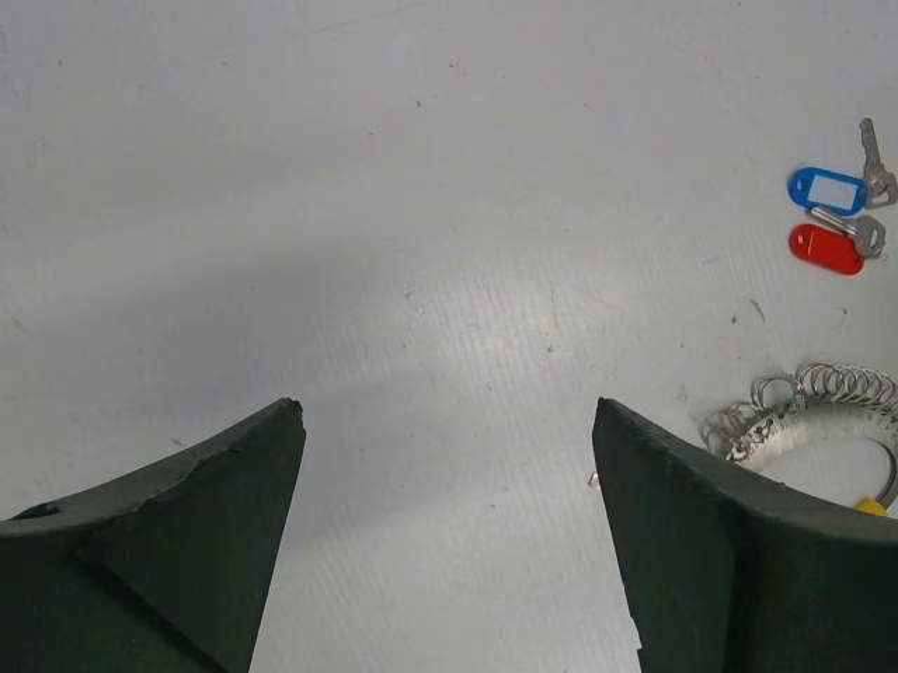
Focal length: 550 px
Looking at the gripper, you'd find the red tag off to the right in this shot.
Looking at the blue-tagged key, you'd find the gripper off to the left in this shot.
